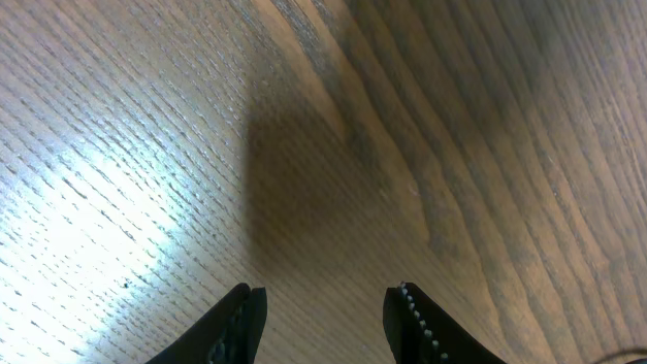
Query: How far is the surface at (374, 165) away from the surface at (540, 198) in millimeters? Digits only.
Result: 87
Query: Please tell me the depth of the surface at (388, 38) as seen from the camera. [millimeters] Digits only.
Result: 123
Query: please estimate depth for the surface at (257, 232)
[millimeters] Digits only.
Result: 130
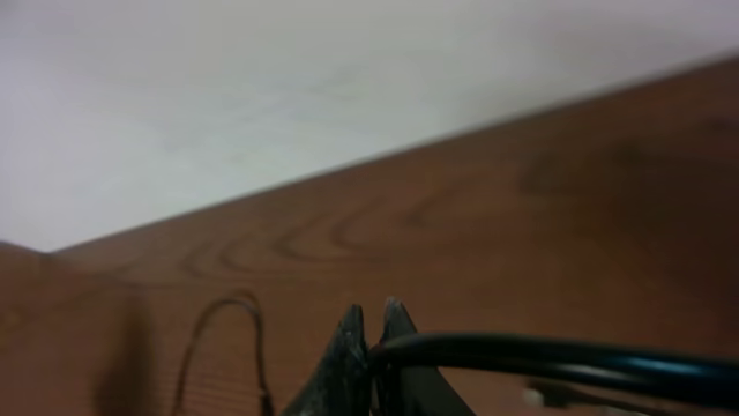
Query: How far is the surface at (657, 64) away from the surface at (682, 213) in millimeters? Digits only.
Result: 168
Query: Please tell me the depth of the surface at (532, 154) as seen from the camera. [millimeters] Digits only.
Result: 419
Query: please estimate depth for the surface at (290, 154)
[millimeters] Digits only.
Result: 527
